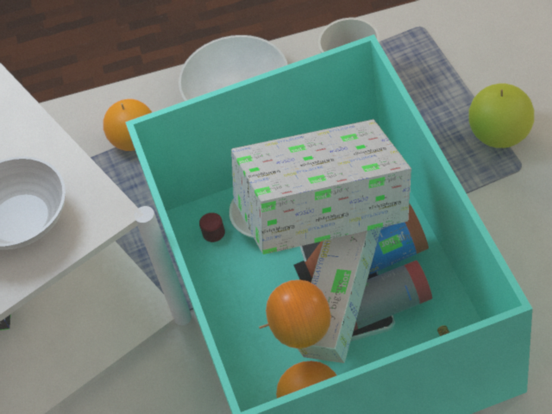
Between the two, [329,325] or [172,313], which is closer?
[329,325]

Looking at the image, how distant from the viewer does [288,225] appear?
4.069 ft

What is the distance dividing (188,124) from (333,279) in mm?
257

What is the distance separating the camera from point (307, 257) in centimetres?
142.4

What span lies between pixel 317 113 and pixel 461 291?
27.4cm

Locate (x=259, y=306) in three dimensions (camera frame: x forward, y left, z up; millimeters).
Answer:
(1403, 19, -114)

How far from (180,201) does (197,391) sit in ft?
0.839

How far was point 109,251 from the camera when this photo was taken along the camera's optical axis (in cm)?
147.3

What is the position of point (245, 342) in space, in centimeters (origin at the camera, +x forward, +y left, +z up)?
(137.7, 3.4, -15.3)

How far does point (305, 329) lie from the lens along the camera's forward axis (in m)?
1.213

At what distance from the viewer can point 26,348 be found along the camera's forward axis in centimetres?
140.7

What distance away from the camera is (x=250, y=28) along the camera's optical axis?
8.854 feet

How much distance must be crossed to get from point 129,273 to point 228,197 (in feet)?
0.512

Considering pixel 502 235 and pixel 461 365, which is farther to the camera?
pixel 502 235

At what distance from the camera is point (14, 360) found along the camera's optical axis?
140.0 cm

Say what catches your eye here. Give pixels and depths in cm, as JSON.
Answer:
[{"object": "cylinder", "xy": [211, 227], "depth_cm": 144.7}]

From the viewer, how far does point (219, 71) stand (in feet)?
5.335

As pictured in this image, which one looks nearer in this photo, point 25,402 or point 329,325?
point 329,325
